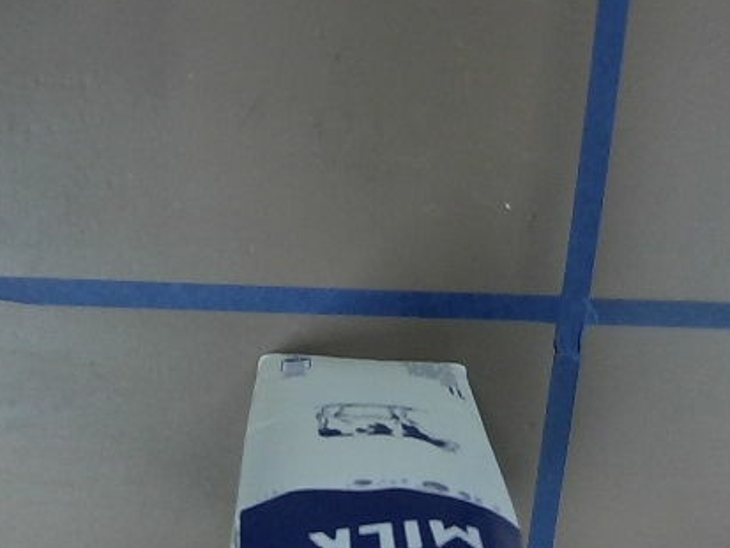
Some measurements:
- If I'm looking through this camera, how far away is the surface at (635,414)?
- The depth is 306 millimetres.
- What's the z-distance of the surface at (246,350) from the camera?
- Looks like 293 millimetres.
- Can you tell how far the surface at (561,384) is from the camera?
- Somewhere near 302 millimetres.
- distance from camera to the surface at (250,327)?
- Around 291 millimetres.
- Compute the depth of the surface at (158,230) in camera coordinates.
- It's 280 millimetres away.
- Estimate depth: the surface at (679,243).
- Maybe 289 millimetres.
